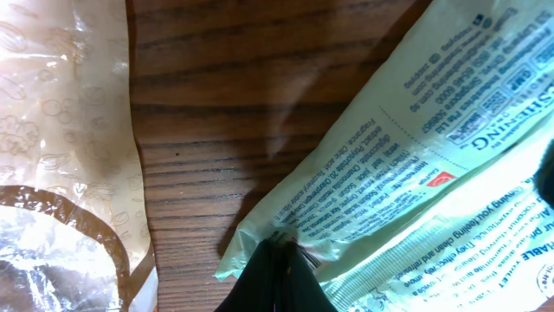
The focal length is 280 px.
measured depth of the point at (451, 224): 7.7cm.
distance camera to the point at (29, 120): 6.1cm.
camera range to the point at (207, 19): 6.5cm.
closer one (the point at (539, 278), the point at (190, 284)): The point at (539, 278).
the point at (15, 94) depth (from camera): 5.7cm.
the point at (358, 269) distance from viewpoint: 8.6cm.
